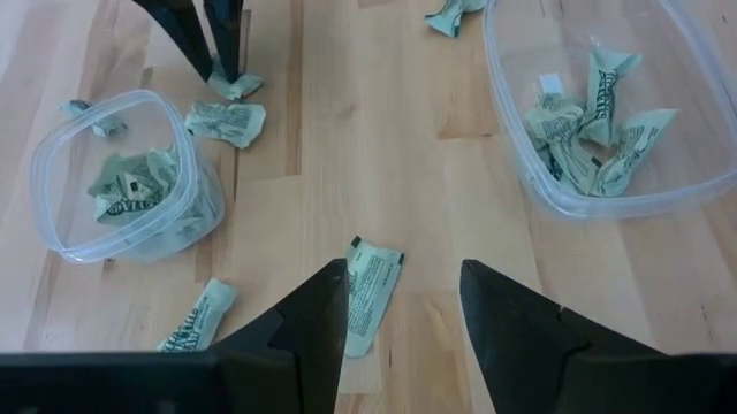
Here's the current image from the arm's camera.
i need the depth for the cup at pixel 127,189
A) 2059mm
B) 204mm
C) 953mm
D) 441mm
B
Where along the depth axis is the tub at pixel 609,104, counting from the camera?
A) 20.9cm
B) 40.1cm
A
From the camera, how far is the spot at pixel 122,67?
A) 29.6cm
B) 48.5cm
A
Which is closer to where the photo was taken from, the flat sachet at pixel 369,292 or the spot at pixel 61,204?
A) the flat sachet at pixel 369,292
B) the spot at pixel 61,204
A
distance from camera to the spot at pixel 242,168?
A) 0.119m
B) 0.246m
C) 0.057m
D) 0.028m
B
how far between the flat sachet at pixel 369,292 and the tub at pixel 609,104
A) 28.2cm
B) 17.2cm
B
